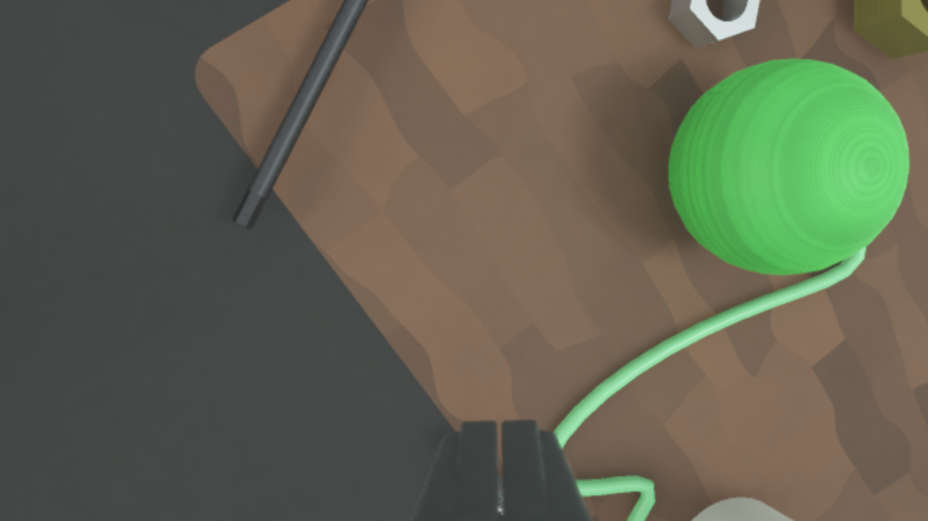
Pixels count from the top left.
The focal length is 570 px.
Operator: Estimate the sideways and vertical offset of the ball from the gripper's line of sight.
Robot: Right: 7.6 cm / up: 2.9 cm
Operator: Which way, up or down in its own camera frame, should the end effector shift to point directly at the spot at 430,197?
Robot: Up
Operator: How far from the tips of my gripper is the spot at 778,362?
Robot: 18.2 cm
